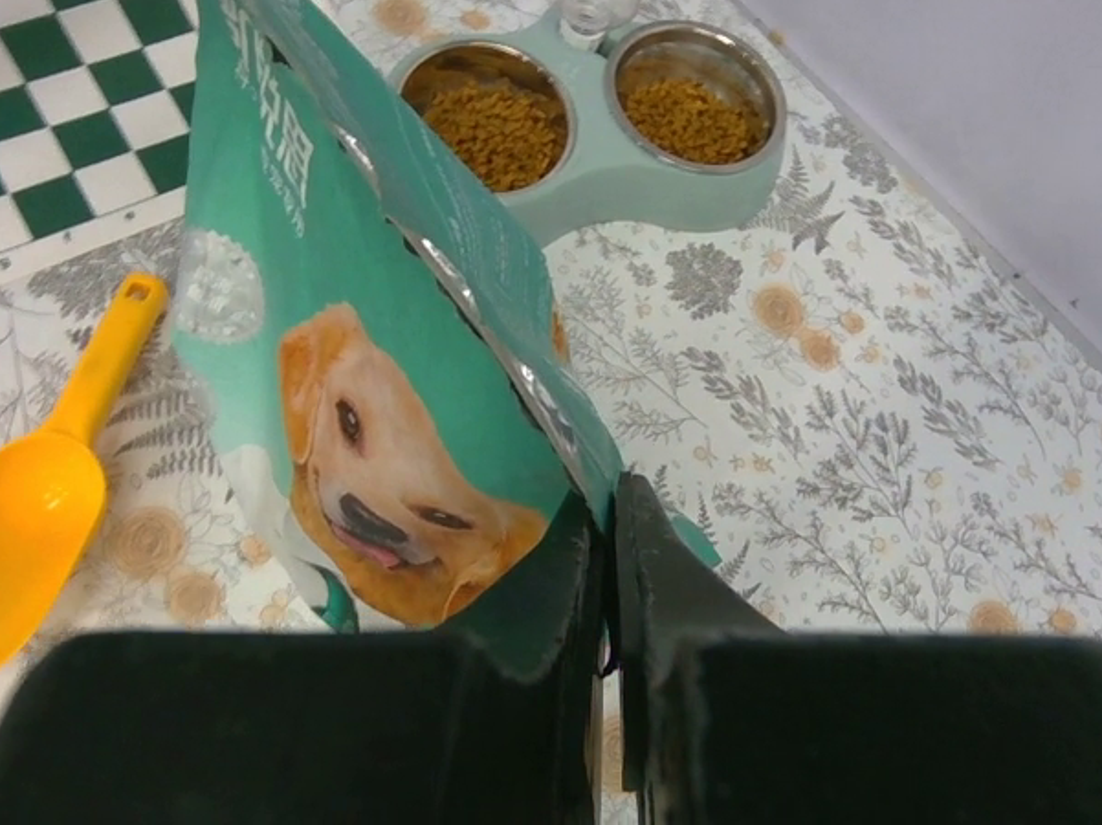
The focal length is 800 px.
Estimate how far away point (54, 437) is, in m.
0.404
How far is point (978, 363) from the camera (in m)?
0.601
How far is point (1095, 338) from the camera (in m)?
0.648
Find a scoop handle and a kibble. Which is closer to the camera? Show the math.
Scoop handle: at (99, 374), depth ≈ 42.7 cm
Kibble: at (499, 123), depth ≈ 53.7 cm
Compare the depths: 42.7 < 53.7
Closer to the camera: scoop handle
